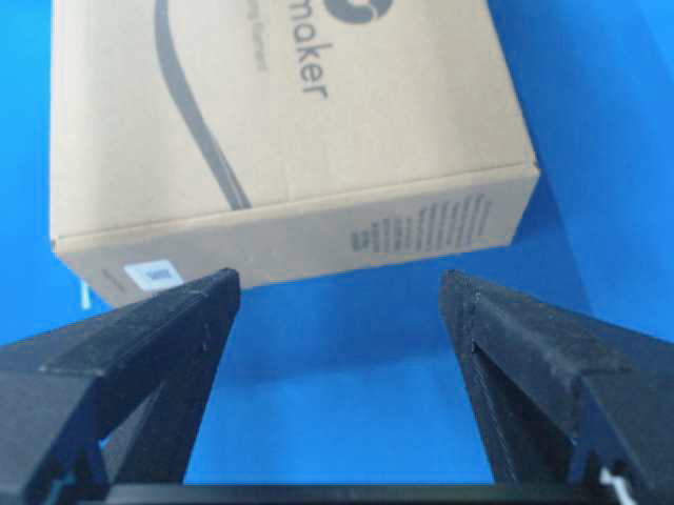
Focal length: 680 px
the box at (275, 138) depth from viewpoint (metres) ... 0.30
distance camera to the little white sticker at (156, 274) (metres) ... 0.32
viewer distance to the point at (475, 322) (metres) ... 0.13
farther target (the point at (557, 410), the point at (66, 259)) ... point at (66, 259)
